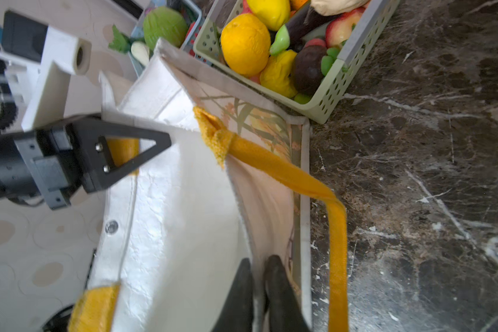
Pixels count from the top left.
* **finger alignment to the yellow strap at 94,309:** 0.160 metres to the left / 0.122 metres down
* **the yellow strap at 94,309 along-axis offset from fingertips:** 0.046 metres
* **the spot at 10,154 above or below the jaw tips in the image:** above
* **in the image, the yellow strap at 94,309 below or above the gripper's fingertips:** below
